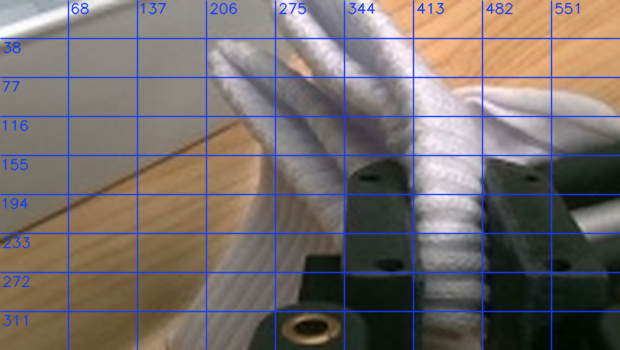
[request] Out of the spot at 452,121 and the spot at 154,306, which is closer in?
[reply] spot at 452,121
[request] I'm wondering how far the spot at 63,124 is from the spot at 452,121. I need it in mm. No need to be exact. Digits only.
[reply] 143
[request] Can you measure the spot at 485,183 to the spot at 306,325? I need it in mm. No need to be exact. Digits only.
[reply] 59
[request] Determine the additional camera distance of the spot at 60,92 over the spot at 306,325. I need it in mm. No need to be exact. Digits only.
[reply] 143
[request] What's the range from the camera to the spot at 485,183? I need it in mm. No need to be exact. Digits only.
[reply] 125
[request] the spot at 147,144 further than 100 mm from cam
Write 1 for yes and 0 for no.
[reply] 1
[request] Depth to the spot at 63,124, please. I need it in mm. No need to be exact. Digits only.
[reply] 231
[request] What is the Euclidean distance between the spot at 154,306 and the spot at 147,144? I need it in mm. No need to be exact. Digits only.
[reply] 60
